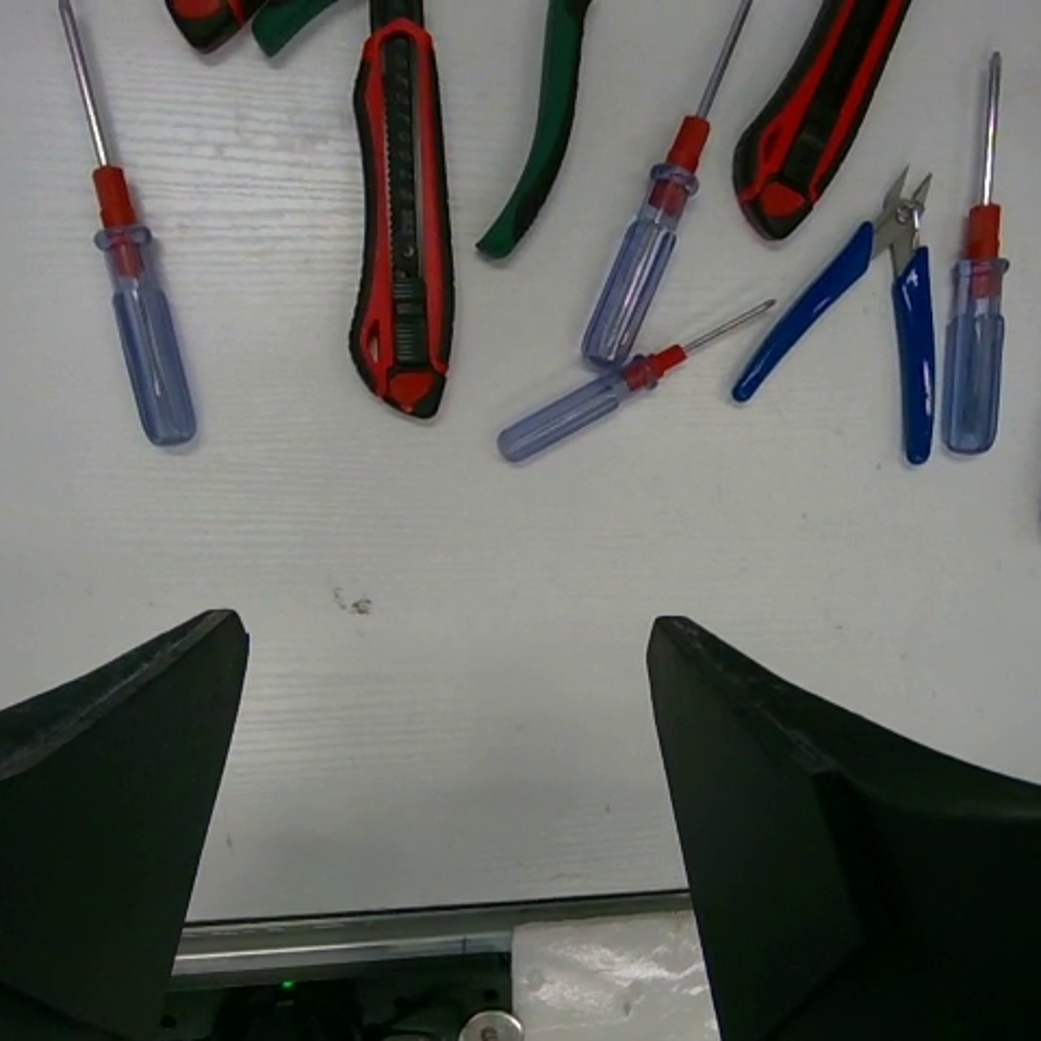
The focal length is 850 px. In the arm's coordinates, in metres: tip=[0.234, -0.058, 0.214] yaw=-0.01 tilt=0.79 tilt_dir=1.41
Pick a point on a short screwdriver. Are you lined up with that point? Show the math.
Short screwdriver: pixel (599, 402)
Where the gripper would land if it went straight down: (395, 524)
Gap right in the picture ≈ 0.082 m
Gap up in the picture ≈ 0.049 m
Picture right, in the arm's axes = (cos(yaw), sin(yaw)) = (cos(-0.01), sin(-0.01)) = (1.000, -0.010)
Picture up, in the arm's axes = (-sin(yaw), cos(yaw)) = (0.010, 1.000)
Move = gap right × picture right + gap up × picture up = 0.082 × (1.000, -0.010) + 0.049 × (0.010, 1.000) = (0.082, 0.048) m
Goal = tip + move = (0.234, -0.058) + (0.082, 0.048) = (0.316, -0.010) m
Distance to move = √(0.082² + 0.048²) = 0.095 m
Lined up (within 0.02 m)? 0.095 ≥ 0.02, so no
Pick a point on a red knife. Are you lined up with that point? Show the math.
Red knife: pixel (400, 217)
Where the gripper would land if it went straight down: (395, 524)
Gap right in the picture ≈ 0.002 m
Gap up in the picture ≈ 0.117 m
Picture right, in the arm's axes = (cos(yaw), sin(yaw)) = (cos(-0.01), sin(-0.01)) = (1.000, -0.010)
Picture up, in the arm's axes = (-sin(yaw), cos(yaw)) = (0.010, 1.000)
Move = gap right × picture right + gap up × picture up = 0.002 × (1.000, -0.010) + 0.117 × (0.010, 1.000) = (0.003, 0.117) m
Goal = tip + move = (0.234, -0.058) + (0.003, 0.117) = (0.237, 0.059) m
Distance to move = √(0.003² + 0.117²) = 0.117 m
Lined up (within 0.02 m)? 0.117 ≥ 0.02, so no
